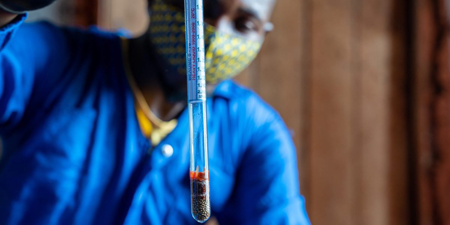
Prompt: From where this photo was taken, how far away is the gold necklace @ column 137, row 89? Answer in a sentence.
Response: The camera is 852 mm from the gold necklace @ column 137, row 89.

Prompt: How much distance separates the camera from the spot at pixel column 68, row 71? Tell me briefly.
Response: 820 mm or so.

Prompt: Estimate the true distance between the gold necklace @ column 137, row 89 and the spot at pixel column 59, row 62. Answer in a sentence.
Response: It's about 113 mm.

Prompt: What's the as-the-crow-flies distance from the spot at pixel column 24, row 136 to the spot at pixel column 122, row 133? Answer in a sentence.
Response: The distance is about 128 mm.

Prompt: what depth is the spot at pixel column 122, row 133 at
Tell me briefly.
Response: Depth: 818 mm.

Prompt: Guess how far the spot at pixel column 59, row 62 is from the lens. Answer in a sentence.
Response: The depth is 814 mm.

